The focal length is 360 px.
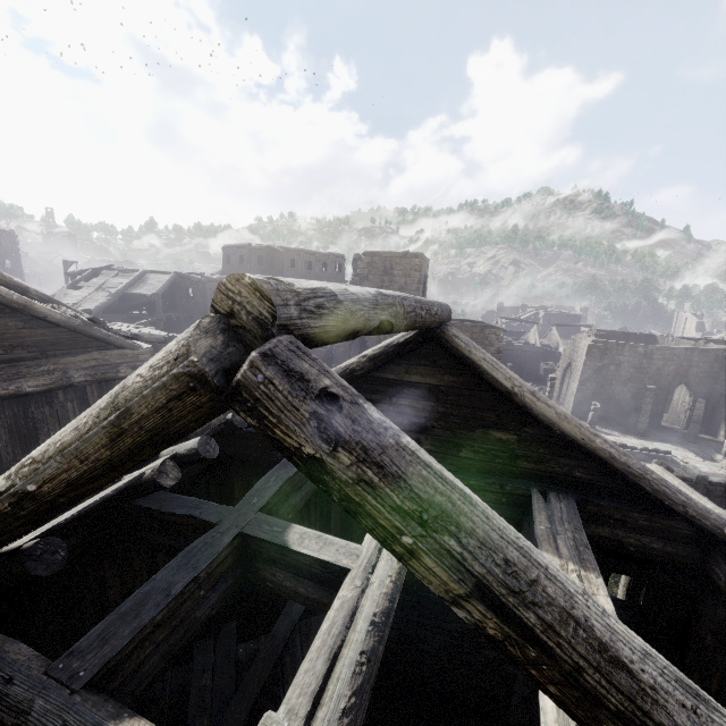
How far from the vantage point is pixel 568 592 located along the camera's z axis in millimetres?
1451

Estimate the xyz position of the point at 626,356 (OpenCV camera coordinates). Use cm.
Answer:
(2171, -51, 2988)

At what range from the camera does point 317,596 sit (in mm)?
4379

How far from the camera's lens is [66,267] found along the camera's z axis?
115 ft

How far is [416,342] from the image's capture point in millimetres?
6098

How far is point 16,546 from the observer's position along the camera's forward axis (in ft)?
9.78

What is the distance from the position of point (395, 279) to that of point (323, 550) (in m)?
22.4

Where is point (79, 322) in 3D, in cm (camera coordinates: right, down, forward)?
(-761, -108, 976)

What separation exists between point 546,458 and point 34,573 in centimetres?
625

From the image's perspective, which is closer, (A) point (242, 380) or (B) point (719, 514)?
(A) point (242, 380)

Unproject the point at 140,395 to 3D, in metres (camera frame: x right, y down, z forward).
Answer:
(-1.05, 0.15, 1.71)

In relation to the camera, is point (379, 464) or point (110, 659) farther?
point (110, 659)

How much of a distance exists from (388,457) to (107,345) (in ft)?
38.3

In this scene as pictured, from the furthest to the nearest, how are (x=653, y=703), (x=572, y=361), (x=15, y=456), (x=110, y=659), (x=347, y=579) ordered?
(x=572, y=361) > (x=15, y=456) > (x=347, y=579) > (x=110, y=659) > (x=653, y=703)

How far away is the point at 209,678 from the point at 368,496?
7.67 metres

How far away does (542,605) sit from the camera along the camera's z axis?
138cm

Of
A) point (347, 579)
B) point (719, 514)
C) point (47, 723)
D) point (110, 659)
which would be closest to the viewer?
point (47, 723)

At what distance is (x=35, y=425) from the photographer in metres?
9.30

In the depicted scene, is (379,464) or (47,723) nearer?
(379,464)

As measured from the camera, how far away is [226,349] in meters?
1.74

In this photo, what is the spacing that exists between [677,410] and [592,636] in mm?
39240

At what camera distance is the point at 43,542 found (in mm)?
2896

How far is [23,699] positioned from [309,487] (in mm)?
4065
